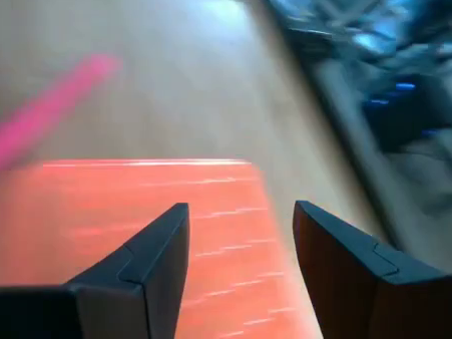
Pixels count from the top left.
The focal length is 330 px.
how much further forward from fingertips to the pink marker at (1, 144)
Use millimetres.
Answer: about 64 millimetres
I'm the arm. In my wrist camera, how far is the pink marker above or below where I'm pointing (millimetres)?
Answer: 3 millimetres up
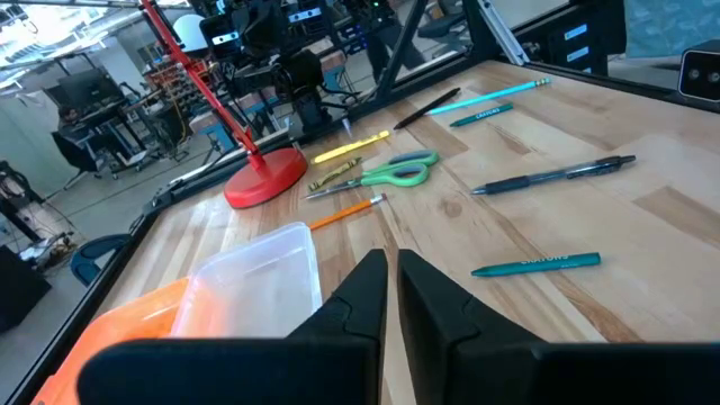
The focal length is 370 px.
how much further forward from fingertips to the black pen at (609, 164)
Use millimetres.
Answer: about 226 millimetres
